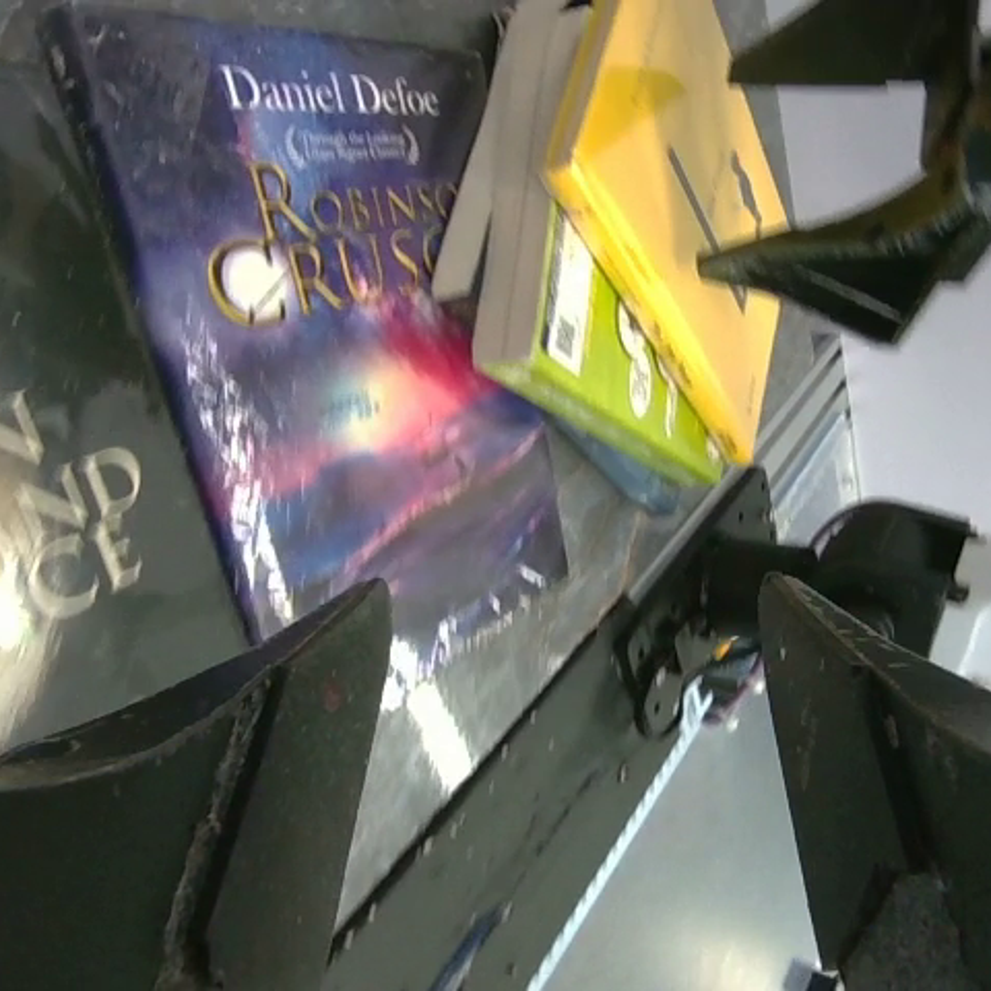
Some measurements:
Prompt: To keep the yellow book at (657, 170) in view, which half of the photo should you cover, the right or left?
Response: left

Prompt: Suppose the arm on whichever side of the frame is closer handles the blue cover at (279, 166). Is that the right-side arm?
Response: no

